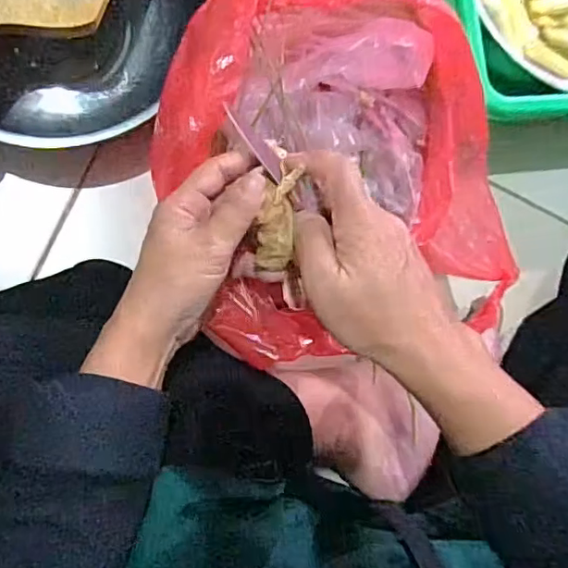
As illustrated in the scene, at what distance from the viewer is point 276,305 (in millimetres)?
418

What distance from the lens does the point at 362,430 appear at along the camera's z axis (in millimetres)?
481

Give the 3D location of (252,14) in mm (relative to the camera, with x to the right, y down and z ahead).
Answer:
(-23, -166, 342)

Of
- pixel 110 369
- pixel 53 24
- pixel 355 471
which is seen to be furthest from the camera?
pixel 355 471

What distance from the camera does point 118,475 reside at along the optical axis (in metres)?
0.348

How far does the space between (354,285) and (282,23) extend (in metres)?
0.195

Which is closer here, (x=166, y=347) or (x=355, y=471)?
(x=166, y=347)

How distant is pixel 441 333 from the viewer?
1.078 feet

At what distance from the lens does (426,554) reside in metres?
0.420

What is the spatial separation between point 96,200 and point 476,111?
306 millimetres

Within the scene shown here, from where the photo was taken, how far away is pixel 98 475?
0.344 m

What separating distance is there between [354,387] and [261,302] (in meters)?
0.129

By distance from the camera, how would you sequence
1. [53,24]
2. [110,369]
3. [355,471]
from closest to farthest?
[110,369]
[53,24]
[355,471]

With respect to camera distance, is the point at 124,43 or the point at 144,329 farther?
the point at 124,43

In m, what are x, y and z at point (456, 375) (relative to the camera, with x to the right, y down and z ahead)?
(0.085, 0.048, 0.322)

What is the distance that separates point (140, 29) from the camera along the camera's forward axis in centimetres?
48.6

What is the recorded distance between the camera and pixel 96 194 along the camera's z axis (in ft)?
1.569

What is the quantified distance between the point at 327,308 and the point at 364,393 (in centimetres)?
19.2

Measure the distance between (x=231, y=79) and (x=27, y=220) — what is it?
234mm

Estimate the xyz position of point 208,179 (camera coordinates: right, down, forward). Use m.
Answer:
(-0.051, -0.066, 0.352)

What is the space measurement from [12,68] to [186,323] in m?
0.296

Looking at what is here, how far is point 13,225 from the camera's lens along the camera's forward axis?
0.457 metres
